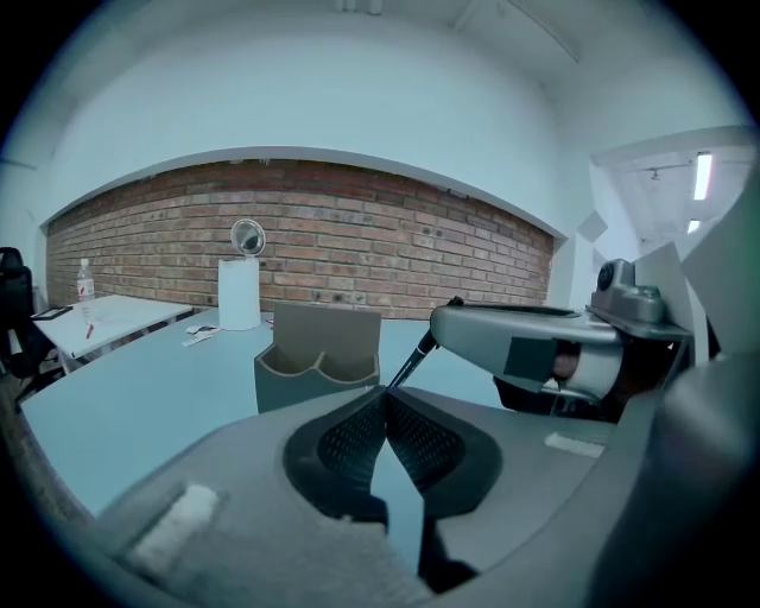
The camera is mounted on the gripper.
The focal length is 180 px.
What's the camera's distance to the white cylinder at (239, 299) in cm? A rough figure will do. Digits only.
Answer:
45
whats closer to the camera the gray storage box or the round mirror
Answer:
gray storage box
